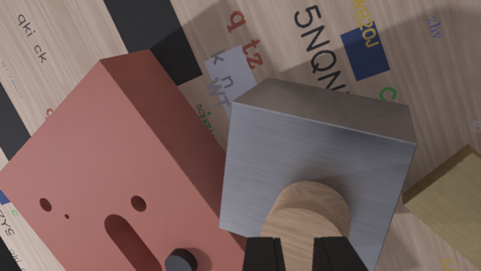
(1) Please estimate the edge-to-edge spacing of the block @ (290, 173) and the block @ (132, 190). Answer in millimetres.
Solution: around 5 mm
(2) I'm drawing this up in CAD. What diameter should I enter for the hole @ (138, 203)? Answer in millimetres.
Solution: around 13 mm
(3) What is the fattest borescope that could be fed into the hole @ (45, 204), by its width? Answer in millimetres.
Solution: around 12 mm
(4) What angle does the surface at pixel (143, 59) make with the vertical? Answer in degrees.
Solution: around 0 deg
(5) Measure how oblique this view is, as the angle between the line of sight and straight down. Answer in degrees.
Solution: around 29 deg
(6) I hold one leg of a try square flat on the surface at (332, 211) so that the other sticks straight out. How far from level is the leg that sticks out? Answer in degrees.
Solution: around 0 deg
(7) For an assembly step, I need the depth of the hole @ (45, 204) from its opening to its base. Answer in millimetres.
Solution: around 4 mm
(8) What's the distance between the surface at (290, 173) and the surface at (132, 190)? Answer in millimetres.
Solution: around 115 mm
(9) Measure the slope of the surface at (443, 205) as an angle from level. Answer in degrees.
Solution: around 0 deg
